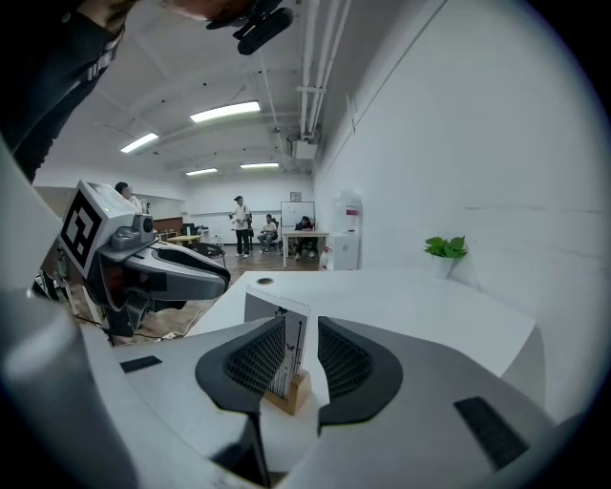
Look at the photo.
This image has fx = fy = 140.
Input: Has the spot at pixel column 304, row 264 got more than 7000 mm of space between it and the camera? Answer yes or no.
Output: No
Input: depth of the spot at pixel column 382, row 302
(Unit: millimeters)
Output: About 369 mm
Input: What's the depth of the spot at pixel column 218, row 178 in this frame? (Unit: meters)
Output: About 4.215 m
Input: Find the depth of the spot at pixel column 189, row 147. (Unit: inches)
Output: About 105.5 in
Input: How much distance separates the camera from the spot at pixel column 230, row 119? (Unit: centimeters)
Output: About 216.2 cm
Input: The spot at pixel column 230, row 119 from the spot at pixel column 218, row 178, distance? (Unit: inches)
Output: About 99.5 in
